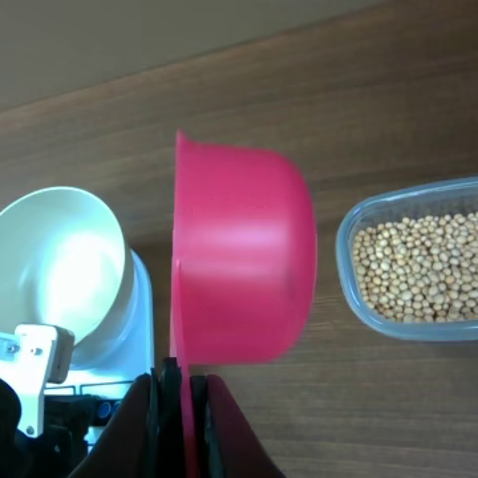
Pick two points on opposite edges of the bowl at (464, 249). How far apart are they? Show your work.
Actual span ≈ 12.3 cm
Opposite edges: (455, 179), (476, 339)
Apparent span = √((476 − 455)² + (339 − 179)²) = 161 px
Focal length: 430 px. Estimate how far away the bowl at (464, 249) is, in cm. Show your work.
Distance = focal length × actual span ÷ apparent span = 430 × 12.3 ÷ 161 = 32.9 cm
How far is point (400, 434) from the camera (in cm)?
34.4
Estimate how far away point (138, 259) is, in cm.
45.6
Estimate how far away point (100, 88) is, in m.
0.61
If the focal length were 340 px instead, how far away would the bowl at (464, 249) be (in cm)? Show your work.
Distance = focal length × actual span ÷ apparent span = 340 × 12.3 ÷ 161 = 26.0 cm
